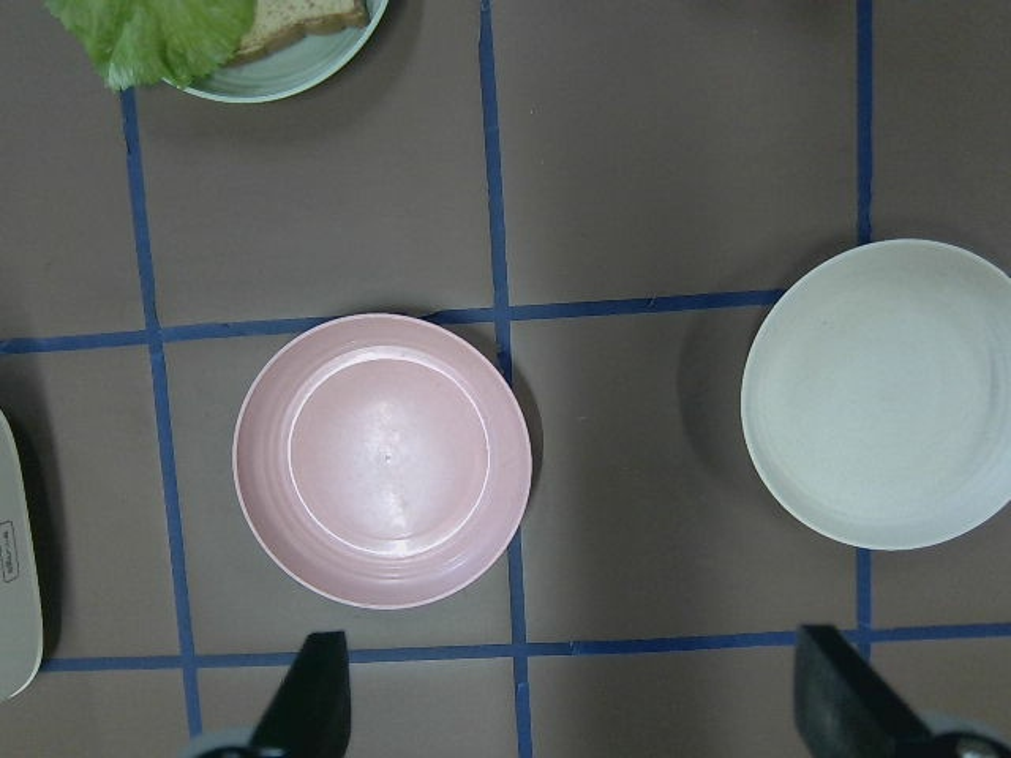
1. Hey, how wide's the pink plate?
0.205 m
